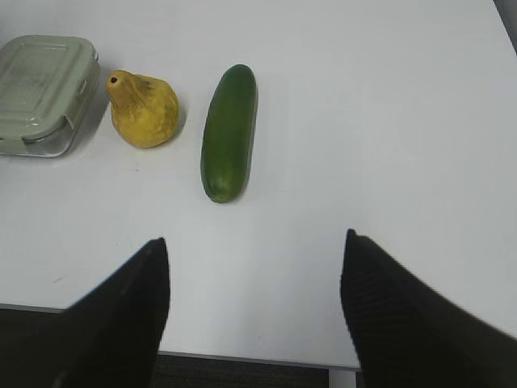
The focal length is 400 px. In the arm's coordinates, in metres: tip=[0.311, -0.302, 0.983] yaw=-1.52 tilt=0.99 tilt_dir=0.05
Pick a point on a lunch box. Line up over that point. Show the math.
Lunch box: at (40, 92)
Where the gripper would land: (249, 365)
Error right in the image ~ -0.200 m
Error up in the image ~ 0.234 m
Image right, in the arm's axes = (cos(yaw), sin(yaw)) = (cos(-1.52), sin(-1.52)) = (0.051, -0.999)
Image up, in the arm's axes = (-sin(yaw), cos(yaw)) = (0.999, 0.051)
Move = error right * image right + error up * image up = -0.200 * (0.051, -0.999) + 0.234 * (0.999, 0.051) = (0.224, 0.212) m
Goal = tip + move = (0.311, -0.302) + (0.224, 0.212) = (0.535, -0.090) m
Length of the move = sqrt(0.224**2 + 0.212**2) = 0.308 m
Already lined up (within 0.02 m)? 0.308 >= 0.02, so no
